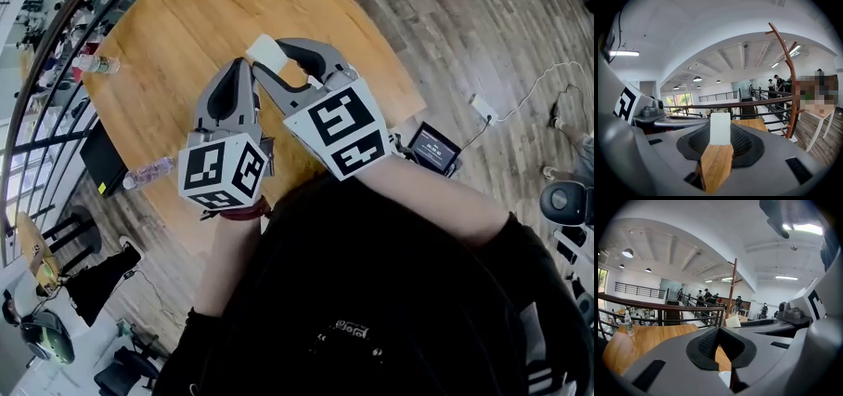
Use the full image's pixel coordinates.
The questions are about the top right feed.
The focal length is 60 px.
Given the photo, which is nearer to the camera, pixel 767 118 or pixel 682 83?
pixel 767 118

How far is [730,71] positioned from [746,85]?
226.9 centimetres

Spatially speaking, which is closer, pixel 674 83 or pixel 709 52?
pixel 709 52

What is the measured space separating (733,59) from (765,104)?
4.332m

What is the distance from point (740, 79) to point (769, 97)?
13.607ft

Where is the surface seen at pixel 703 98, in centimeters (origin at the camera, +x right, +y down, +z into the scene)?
(-212.4, 24.4, 673.0)

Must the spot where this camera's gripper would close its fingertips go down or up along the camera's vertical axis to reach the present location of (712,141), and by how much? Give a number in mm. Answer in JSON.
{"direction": "down", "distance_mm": 32}

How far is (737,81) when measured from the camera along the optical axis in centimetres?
560.5

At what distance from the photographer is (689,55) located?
3.540 feet

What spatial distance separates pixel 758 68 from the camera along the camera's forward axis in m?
4.824

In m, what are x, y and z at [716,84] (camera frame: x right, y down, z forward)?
(-0.522, -1.236, 6.204)

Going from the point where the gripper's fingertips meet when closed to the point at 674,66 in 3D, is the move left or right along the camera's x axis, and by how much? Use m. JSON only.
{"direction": "left", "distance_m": 1.372}

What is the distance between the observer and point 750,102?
0.844 meters

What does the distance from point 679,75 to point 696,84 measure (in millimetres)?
2348

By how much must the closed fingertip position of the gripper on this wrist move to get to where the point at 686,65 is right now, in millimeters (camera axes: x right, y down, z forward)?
(-916, -895, 1232)

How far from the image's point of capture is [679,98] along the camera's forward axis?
5.455m

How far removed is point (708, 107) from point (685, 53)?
4.860 feet

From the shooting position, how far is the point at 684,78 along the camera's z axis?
16.451ft

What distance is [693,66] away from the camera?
361.7 cm

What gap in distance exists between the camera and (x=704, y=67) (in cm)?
422.3

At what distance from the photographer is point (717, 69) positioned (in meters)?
5.078

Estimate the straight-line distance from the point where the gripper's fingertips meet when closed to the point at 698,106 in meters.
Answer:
1.251

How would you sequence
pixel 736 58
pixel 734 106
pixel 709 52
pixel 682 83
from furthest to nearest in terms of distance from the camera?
pixel 682 83 → pixel 736 58 → pixel 709 52 → pixel 734 106

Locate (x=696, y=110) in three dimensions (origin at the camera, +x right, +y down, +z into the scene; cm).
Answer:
(-249.3, 149.1, 568.9)

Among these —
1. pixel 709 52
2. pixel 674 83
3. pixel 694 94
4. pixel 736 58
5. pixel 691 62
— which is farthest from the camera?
pixel 694 94

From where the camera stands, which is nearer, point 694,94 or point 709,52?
point 709,52

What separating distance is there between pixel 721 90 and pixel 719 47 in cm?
517.2
